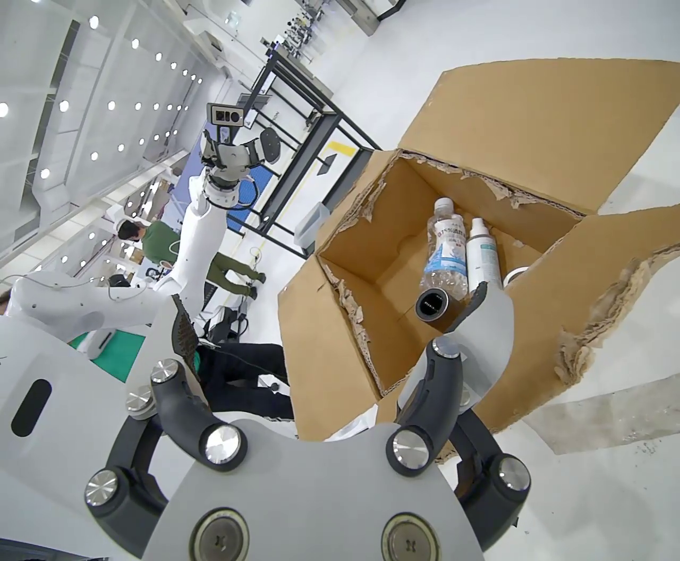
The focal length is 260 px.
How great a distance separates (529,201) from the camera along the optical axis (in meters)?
0.22

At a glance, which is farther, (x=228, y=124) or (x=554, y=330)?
(x=228, y=124)

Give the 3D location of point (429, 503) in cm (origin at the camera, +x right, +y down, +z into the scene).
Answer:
(2.2, 4.9, 5.1)

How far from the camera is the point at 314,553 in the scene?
0.04 metres

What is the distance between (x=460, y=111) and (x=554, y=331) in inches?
11.08

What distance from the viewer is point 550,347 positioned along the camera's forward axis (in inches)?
5.96

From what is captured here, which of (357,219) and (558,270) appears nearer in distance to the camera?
(558,270)

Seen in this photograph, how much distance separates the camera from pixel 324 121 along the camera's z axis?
143.1 cm

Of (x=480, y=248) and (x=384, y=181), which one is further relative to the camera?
(x=384, y=181)

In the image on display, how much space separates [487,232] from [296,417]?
376 millimetres

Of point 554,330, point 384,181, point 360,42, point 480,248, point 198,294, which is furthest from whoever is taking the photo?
point 360,42

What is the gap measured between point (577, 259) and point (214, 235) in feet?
2.10

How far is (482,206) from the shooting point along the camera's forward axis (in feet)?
1.15

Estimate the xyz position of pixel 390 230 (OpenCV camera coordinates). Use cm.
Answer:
(12.5, -8.3, 49.3)

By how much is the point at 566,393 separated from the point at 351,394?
0.23 meters

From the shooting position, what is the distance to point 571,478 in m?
0.22

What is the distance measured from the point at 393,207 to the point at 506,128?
0.24 meters

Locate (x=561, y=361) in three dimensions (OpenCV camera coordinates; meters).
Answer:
(0.144, 0.053, 0.143)

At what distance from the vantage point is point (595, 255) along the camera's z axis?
0.15m

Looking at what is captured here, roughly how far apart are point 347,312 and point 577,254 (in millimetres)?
259

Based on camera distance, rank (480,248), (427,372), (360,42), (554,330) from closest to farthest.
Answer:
1. (427,372)
2. (554,330)
3. (480,248)
4. (360,42)

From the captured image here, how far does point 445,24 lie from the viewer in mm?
2140

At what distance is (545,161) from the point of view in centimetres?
19.9
